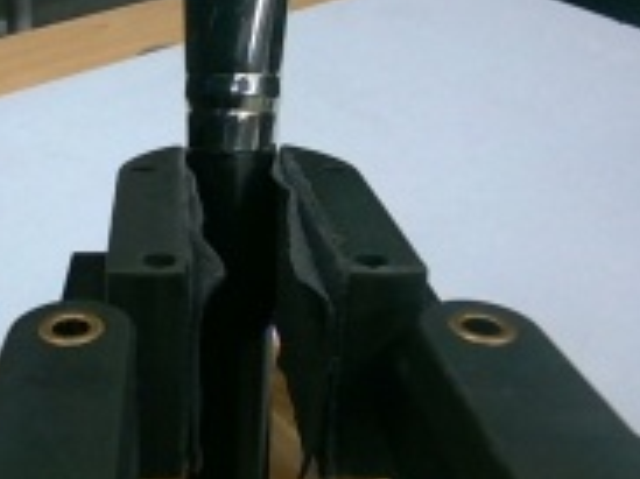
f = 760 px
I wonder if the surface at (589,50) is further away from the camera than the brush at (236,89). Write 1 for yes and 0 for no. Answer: 1
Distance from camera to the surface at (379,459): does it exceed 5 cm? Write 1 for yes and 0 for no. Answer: 1
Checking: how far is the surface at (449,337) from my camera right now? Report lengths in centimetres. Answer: 7.4 cm
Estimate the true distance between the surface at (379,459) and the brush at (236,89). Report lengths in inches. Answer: 1.8 in
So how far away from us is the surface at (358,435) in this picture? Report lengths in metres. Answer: 0.083 m
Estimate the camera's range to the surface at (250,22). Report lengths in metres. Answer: 0.088 m
